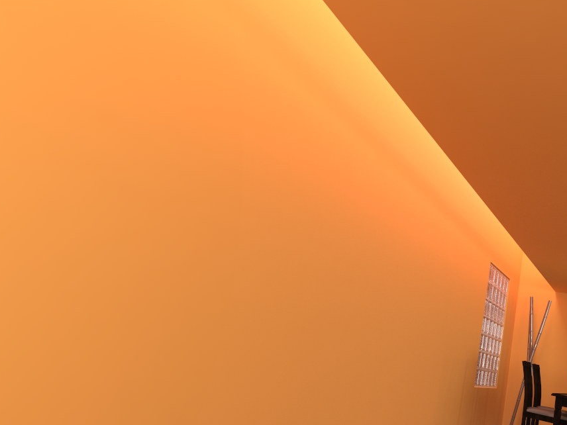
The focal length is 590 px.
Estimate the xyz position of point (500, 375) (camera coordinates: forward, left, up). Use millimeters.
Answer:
(6643, -2487, -1871)

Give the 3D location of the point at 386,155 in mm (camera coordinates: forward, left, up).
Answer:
(3445, -606, 333)

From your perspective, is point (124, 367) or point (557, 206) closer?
point (124, 367)

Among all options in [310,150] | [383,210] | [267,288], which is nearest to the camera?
[267,288]

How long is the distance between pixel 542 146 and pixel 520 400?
5.18 m

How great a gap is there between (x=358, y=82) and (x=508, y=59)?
1151 millimetres

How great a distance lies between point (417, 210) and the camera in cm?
396

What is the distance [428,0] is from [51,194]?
1213 mm

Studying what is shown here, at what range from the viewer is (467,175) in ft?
10.8

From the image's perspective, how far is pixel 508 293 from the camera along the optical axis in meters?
6.72

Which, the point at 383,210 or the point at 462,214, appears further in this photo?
the point at 462,214

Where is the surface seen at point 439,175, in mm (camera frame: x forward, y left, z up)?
(4302, -1148, 270)

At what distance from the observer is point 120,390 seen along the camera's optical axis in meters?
1.81

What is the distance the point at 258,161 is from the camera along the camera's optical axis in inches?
92.7

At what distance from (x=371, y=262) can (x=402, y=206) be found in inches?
21.4

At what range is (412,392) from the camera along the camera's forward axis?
411cm

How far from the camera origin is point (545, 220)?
3910 millimetres

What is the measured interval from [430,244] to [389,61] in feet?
7.58

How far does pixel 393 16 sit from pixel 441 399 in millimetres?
3679

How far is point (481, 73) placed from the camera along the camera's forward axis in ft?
6.96

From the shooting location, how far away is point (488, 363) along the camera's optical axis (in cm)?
613

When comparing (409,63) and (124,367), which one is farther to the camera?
(409,63)

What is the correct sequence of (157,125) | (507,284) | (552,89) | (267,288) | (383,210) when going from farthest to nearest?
(507,284) → (383,210) → (267,288) → (552,89) → (157,125)
